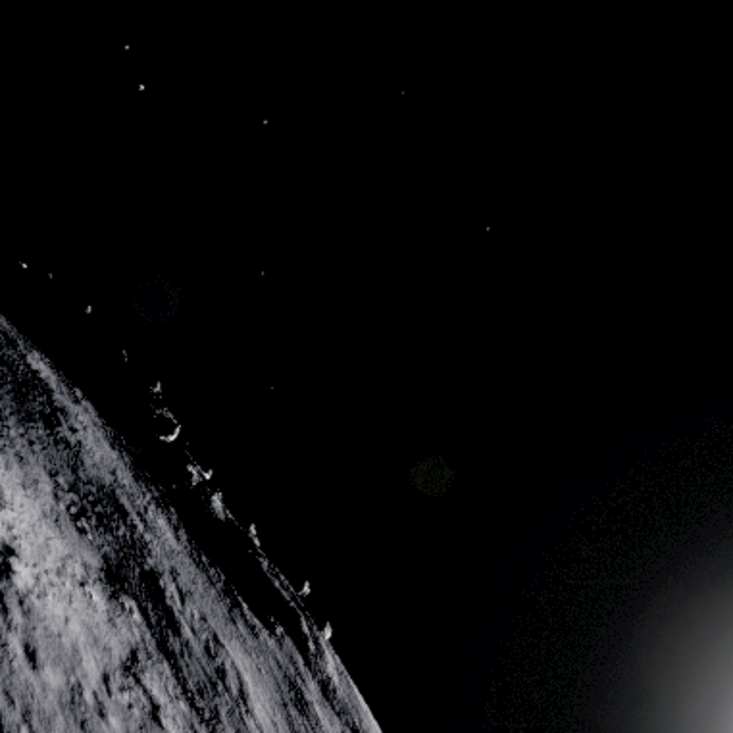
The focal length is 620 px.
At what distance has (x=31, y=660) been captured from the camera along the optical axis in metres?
12.0

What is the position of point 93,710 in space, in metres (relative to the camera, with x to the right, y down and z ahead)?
(-6.29, 7.92, 13.11)

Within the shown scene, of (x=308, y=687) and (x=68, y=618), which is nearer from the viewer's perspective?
(x=68, y=618)

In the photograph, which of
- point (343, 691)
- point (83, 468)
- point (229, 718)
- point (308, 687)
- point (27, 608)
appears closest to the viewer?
point (27, 608)

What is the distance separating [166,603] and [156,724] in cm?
1363

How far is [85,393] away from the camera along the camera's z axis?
5430cm

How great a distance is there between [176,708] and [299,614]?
45.6 metres

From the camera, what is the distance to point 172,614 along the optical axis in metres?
28.8

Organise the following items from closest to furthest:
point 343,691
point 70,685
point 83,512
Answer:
point 70,685, point 83,512, point 343,691

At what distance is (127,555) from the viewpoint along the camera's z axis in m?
29.0

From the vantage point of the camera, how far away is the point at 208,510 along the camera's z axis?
62350 mm

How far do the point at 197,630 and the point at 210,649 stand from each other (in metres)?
1.22

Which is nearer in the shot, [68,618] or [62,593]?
[68,618]

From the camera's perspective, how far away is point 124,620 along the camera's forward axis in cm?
2148

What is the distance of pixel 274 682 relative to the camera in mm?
40382

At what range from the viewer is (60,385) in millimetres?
46325

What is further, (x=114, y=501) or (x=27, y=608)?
(x=114, y=501)

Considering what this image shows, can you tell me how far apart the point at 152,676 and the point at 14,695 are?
35.0 feet

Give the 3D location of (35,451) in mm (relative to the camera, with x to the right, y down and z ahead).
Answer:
(-15664, 4083, 27420)

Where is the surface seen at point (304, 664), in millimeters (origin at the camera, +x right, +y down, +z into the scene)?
(-6095, 28444, 56300)

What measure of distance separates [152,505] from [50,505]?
2287cm

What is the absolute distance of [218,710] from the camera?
24735 millimetres

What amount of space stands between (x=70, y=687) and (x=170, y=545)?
28.8m
